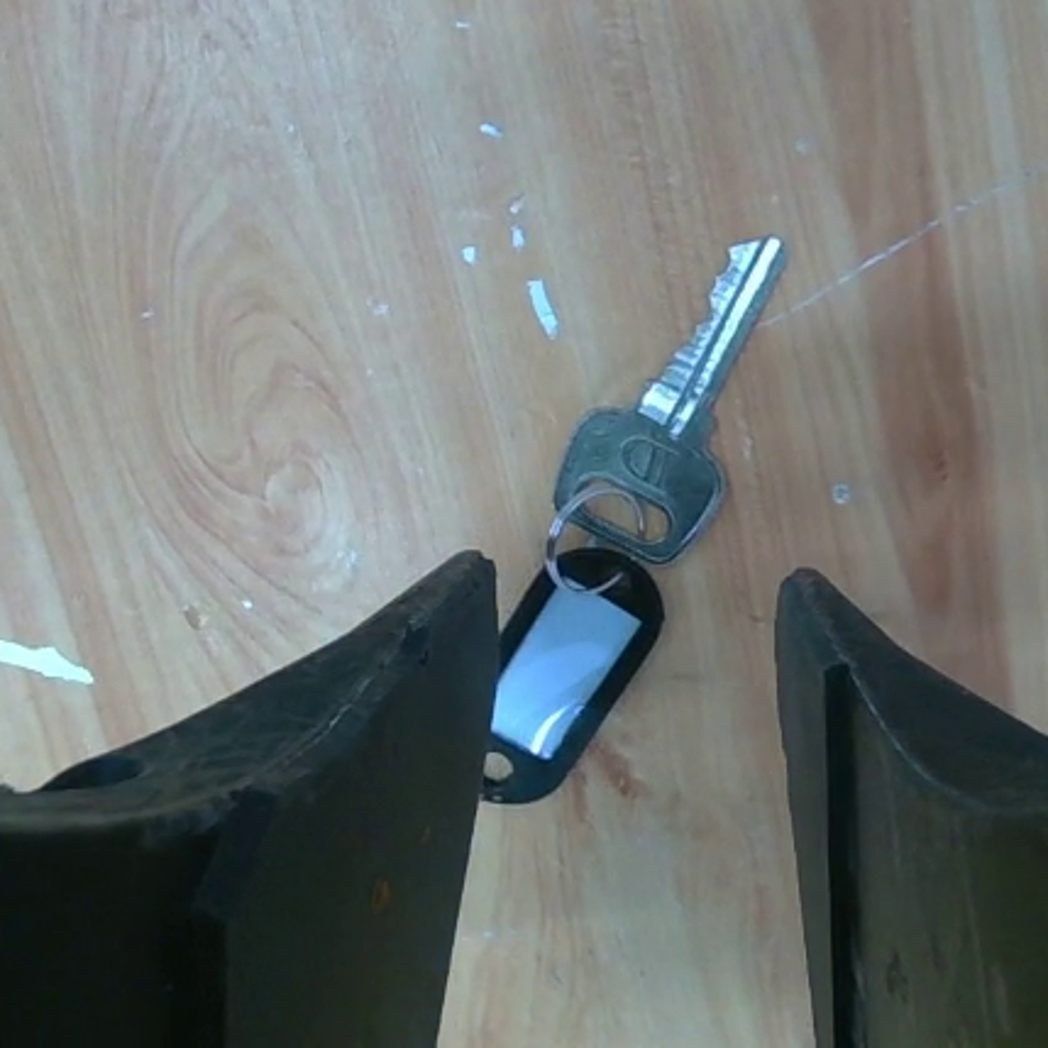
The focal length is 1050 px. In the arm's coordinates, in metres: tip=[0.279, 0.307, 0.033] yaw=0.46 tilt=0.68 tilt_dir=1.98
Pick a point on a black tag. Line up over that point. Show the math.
Black tag: at (567, 668)
Spot straight below the gripper: (635, 548)
Gap right in the picture ≈ -0.012 m
Gap up in the picture ≈ -0.020 m
Picture right, in the arm's axes = (cos(yaw), sin(yaw)) = (cos(0.46), sin(0.46)) = (0.896, 0.444)
Picture up, in the arm's axes = (-sin(yaw), cos(yaw)) = (-0.444, 0.896)
Move = gap right * picture right + gap up * picture up = -0.012 * (0.896, 0.444) + (-0.020) * (-0.444, 0.896) = (-0.002, -0.023) m
Target = tip + move = (0.279, 0.307) + (-0.002, -0.023) = (0.277, 0.284) m
Length of the move = sqrt((-0.002)^2 + (-0.023)^2) = 0.023 m
Lined up before moving (within 0.02 m)? 0.023 >= 0.02, so no
